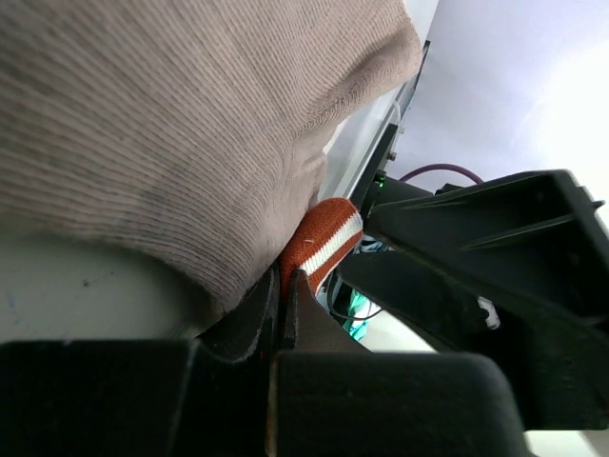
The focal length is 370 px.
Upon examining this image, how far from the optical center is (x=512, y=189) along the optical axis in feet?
0.518

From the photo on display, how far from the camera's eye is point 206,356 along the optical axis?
0.039 metres

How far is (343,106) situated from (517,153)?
54.5cm

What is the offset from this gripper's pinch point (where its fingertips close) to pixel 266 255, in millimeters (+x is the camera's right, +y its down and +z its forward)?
(-7, -9, -17)

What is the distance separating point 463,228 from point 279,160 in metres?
0.087

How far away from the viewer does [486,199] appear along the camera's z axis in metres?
0.159

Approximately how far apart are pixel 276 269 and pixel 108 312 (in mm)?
73

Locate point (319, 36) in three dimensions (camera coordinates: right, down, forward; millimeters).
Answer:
(5, -55, 105)

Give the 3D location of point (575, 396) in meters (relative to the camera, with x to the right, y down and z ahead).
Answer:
(0.115, 0.070, 0.155)

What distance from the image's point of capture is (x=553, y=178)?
152 millimetres

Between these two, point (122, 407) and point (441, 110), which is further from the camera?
point (441, 110)

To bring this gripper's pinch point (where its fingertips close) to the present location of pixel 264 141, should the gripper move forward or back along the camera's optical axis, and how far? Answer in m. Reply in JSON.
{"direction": "back", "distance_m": 0.051}

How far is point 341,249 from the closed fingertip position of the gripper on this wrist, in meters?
0.027

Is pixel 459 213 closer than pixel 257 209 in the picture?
No

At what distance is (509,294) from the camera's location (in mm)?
139

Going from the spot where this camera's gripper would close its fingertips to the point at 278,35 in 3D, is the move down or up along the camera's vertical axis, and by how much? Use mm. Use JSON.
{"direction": "up", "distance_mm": 63}

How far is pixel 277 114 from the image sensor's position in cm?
10.0

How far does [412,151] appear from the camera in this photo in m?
0.655

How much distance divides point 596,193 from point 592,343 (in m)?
0.561

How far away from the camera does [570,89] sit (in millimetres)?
481

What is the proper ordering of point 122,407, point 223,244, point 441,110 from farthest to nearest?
point 441,110
point 223,244
point 122,407

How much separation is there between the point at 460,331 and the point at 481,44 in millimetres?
450

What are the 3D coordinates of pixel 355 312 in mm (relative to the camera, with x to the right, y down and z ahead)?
(100, 156, 710)

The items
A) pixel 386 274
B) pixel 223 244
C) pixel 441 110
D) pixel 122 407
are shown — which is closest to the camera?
pixel 122 407

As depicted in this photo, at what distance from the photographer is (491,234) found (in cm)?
15.3

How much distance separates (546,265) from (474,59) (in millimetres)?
459

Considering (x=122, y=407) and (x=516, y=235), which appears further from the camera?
(x=516, y=235)
